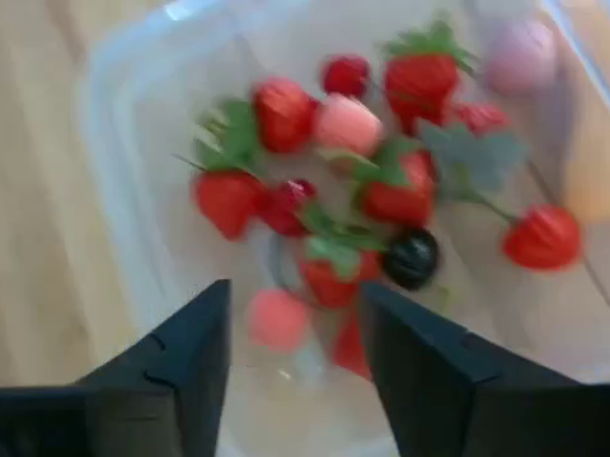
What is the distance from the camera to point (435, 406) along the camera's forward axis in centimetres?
7.2

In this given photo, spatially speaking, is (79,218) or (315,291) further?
(79,218)

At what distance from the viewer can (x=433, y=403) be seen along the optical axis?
73 mm

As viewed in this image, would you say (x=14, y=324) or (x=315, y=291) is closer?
(x=315, y=291)

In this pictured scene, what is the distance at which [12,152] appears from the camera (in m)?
0.22

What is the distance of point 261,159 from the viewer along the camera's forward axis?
181mm

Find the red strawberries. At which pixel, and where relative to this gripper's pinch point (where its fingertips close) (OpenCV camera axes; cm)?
(281, 111), offset (-1.0, -6.7, 6.1)

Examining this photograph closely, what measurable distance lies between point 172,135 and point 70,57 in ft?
0.27

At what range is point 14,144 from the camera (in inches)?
8.65

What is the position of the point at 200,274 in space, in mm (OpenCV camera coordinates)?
(-51, 22, 196)

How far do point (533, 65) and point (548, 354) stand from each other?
0.12 meters

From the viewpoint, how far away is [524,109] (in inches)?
7.54

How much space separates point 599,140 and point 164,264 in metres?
0.19

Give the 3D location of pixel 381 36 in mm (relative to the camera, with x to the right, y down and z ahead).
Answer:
(37, -93, 204)

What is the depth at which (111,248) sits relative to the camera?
8.02 inches

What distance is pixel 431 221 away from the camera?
0.617ft

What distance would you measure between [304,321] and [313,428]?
1.97 inches
